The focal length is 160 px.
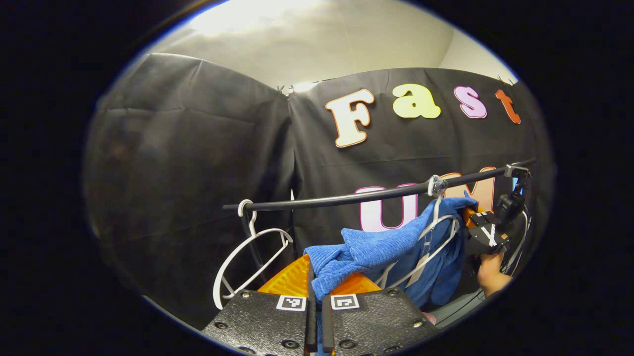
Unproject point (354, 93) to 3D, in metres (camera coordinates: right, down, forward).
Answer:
(0.200, -0.543, 0.715)

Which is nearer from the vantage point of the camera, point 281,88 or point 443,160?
point 443,160

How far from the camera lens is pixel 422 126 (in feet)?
1.865

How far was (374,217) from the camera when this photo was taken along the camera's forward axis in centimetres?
69.6

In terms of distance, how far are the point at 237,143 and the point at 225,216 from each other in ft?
0.988

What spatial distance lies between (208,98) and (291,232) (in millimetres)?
799

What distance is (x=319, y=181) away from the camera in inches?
32.20

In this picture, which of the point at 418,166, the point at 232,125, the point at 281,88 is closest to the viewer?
the point at 232,125

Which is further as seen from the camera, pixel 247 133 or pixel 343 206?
pixel 343 206

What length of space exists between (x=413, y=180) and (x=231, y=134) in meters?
0.771

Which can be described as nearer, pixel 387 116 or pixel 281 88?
pixel 387 116

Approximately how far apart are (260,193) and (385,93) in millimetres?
807

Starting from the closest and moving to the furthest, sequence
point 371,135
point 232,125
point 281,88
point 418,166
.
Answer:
point 232,125 < point 418,166 < point 371,135 < point 281,88

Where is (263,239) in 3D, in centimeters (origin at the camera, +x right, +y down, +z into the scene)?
(-23.8, 28.9, 63.1)

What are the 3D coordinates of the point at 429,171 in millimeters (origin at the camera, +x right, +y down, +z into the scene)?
(491, -51, 570)

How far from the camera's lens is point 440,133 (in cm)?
52.8

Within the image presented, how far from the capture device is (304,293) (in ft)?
0.233

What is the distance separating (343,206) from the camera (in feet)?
2.481

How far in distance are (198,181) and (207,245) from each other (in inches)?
8.32

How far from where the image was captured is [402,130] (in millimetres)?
618

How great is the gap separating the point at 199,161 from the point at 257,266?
0.361 metres

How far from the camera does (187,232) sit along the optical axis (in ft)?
0.954

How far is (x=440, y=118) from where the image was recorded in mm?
517
